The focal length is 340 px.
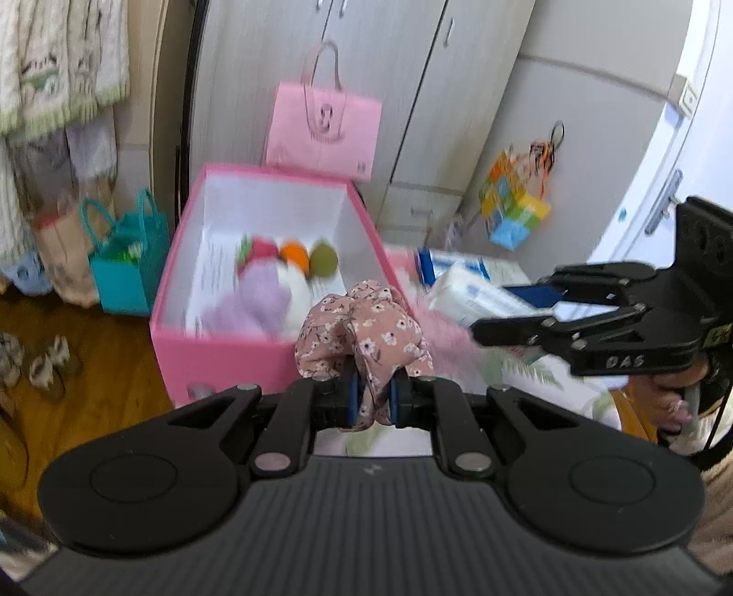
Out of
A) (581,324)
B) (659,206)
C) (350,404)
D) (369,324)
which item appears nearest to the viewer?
(350,404)

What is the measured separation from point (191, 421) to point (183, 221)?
0.27 m

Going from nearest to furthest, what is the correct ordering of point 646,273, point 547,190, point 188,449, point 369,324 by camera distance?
point 188,449, point 369,324, point 646,273, point 547,190

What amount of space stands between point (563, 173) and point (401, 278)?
70.9 centimetres

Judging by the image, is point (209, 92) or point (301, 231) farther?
point (209, 92)

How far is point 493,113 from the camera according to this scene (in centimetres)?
111.8

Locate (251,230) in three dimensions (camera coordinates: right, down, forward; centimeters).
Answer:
(-16.9, -7.5, 46.5)

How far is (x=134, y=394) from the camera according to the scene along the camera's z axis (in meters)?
0.82

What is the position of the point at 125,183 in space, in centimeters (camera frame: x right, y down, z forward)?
(-88.6, -36.2, 96.7)

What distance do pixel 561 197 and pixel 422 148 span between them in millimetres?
519

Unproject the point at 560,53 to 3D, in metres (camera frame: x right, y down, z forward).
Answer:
(0.633, -0.766, 0.818)

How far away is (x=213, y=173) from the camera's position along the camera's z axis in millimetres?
392

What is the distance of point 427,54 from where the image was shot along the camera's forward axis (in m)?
0.91

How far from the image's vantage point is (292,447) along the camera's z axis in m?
0.06

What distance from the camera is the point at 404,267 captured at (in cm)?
53.0

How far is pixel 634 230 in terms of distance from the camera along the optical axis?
0.73 m

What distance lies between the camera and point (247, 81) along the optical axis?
2.694 ft

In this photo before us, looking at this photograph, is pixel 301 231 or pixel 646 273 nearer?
pixel 646 273

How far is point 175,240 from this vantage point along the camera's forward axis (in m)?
0.27

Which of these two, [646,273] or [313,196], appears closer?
[646,273]

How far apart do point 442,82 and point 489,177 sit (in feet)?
1.20

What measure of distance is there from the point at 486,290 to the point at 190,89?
1.04m

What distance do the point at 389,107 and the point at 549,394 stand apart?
37.83 inches
